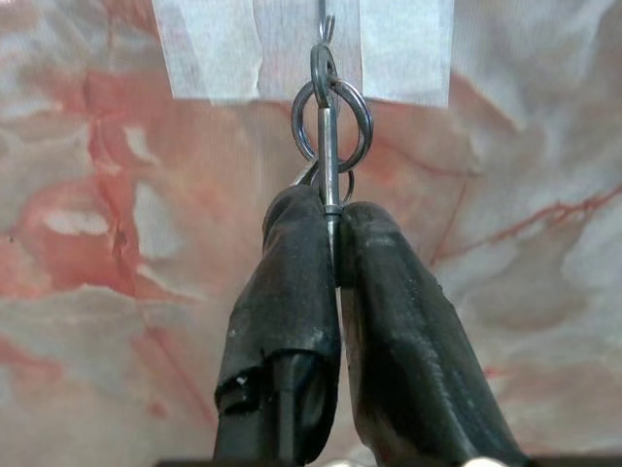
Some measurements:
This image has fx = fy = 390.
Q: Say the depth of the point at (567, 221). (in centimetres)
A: 16.8 cm.
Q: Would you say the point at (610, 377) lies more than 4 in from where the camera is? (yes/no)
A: Yes.
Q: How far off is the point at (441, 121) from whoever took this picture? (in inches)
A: 5.8 in.
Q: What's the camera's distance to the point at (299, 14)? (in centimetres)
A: 13.0 cm.
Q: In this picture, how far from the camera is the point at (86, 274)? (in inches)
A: 6.7 in.
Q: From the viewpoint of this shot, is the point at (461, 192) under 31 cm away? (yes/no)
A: Yes.
